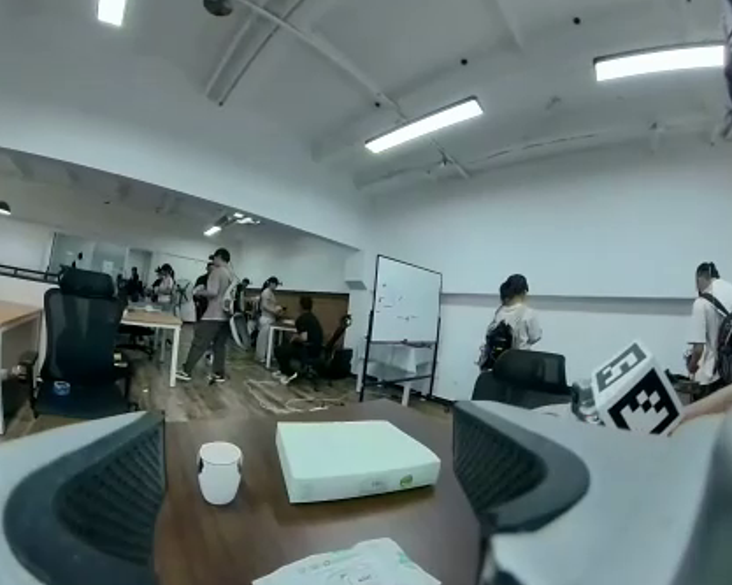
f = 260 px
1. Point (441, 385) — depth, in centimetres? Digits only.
344.6
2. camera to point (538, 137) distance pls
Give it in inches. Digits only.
102.3
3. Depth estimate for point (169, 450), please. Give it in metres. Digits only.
0.434
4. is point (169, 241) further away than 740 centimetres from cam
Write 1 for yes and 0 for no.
0
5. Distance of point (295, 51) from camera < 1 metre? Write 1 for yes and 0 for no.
0
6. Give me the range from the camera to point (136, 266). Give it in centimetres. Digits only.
364.7
